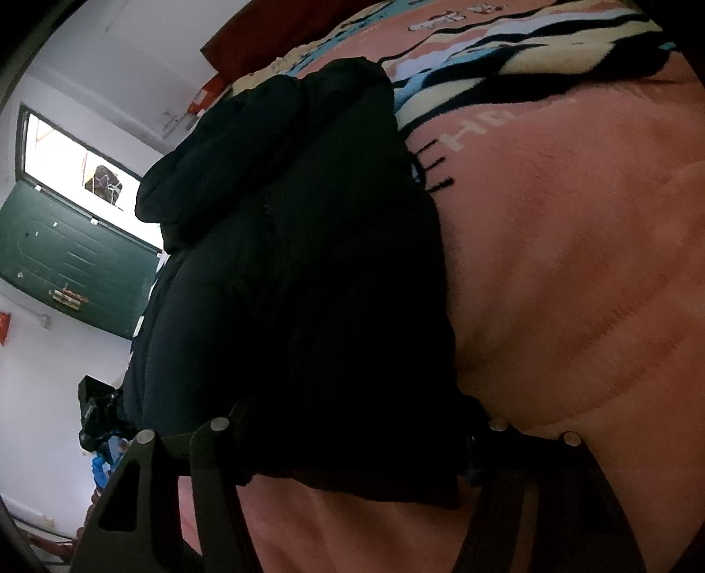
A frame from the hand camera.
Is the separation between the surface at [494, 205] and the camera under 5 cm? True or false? false
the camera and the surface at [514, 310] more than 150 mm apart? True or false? false
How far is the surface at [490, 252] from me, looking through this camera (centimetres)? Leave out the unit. 8.9
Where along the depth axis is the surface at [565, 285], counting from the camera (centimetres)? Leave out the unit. 6.9
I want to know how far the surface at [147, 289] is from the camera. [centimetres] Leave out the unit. 171.3
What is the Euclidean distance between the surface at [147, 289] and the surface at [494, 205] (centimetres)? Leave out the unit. 239.6
